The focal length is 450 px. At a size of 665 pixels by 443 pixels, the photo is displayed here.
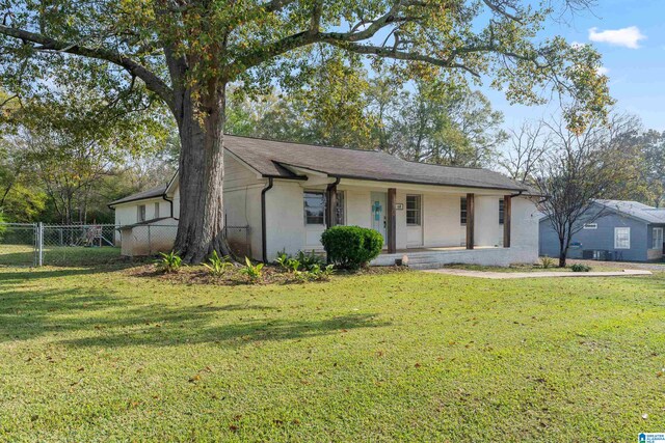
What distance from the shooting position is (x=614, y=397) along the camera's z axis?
3.75m

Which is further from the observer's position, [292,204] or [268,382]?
[292,204]

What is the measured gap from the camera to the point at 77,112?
1469 centimetres

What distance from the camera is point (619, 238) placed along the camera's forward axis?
96.1 ft

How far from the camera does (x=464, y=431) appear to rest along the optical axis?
3.18 m

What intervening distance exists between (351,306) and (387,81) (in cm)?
971

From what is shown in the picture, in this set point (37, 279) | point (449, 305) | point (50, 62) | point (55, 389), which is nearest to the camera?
point (55, 389)

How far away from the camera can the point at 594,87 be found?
37.4ft

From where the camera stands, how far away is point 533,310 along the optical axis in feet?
24.4

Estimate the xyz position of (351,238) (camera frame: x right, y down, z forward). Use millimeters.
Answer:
(547, 473, 12703)

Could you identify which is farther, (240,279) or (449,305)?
(240,279)

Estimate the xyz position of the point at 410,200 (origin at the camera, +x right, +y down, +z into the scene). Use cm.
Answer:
(328, -87, 1870)

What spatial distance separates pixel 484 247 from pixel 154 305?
618 inches

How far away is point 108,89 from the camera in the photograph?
49.3 feet

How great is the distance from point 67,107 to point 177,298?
9840mm

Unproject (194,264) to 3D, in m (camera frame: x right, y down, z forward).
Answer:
(-3.73, 1.15, 12.09)

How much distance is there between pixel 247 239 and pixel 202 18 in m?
7.82

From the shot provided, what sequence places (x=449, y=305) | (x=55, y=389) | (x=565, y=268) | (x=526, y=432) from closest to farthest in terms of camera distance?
(x=526, y=432)
(x=55, y=389)
(x=449, y=305)
(x=565, y=268)

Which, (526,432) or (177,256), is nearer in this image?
(526,432)

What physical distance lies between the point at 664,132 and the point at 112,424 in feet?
267

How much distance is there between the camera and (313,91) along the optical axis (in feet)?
46.2

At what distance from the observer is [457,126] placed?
131 ft

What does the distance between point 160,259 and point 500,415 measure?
471 inches
